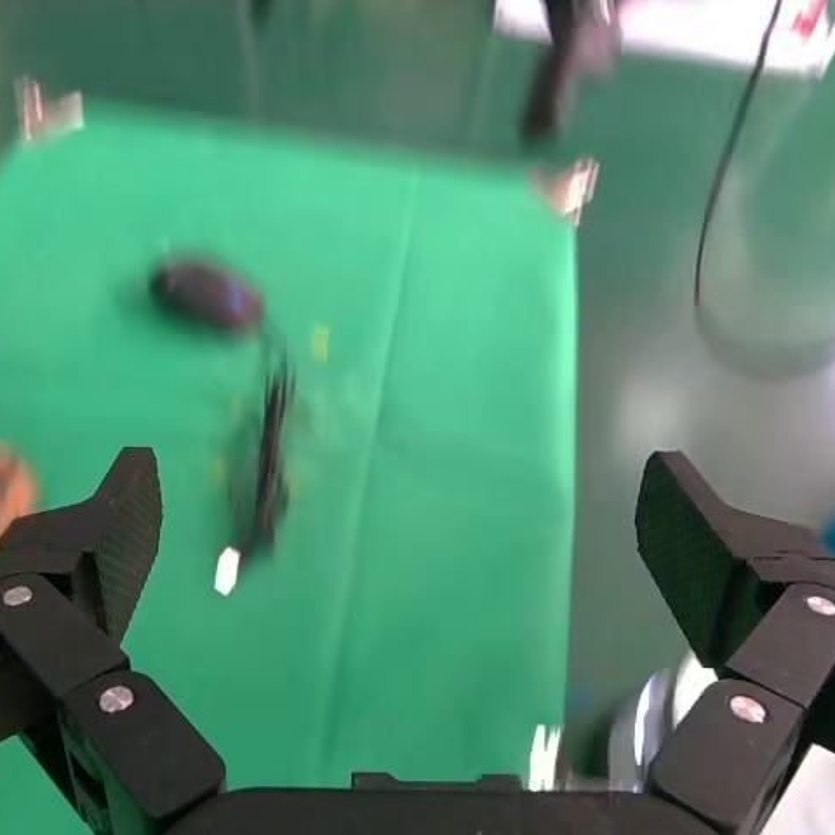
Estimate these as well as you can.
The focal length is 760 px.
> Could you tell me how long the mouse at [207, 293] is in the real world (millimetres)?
100
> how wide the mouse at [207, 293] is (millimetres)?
52
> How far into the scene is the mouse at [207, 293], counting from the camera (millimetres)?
633
